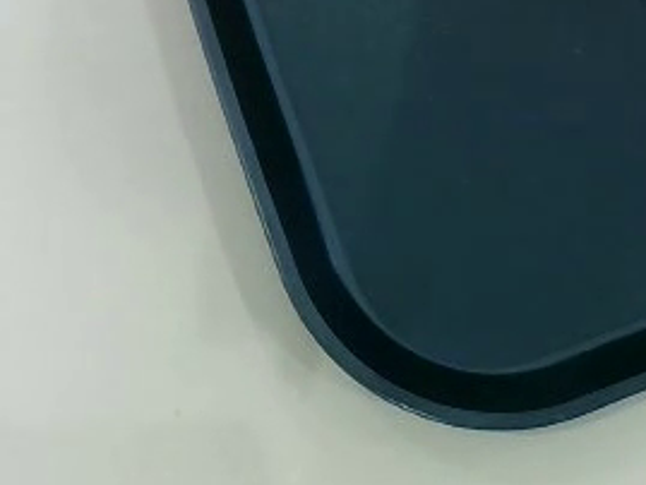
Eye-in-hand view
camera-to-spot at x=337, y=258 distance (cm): 23.8
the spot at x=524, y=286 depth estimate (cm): 23.4
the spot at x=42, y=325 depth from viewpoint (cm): 24.3
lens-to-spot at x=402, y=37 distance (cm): 24.7
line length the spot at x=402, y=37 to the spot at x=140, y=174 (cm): 8.4
